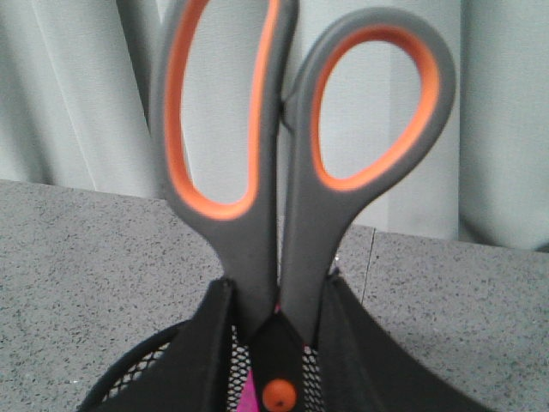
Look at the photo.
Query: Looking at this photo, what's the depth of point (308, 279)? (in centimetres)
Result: 11.7 centimetres
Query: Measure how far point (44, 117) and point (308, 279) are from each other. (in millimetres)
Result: 443 millimetres
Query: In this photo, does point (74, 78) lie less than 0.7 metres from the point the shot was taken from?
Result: Yes
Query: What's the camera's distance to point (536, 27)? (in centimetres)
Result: 29.5 centimetres
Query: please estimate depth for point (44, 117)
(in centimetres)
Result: 45.8 centimetres
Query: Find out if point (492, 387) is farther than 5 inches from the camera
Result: Yes
